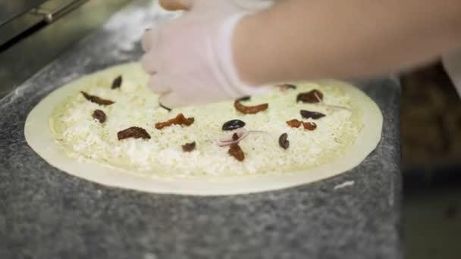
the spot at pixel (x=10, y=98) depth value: 91.2 centimetres
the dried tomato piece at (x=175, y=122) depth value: 83.7 centimetres
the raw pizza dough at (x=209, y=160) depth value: 77.3 centimetres
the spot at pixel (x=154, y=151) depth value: 78.7 centimetres
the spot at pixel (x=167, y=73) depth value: 73.3 centimetres
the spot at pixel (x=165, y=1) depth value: 77.6 centimetres
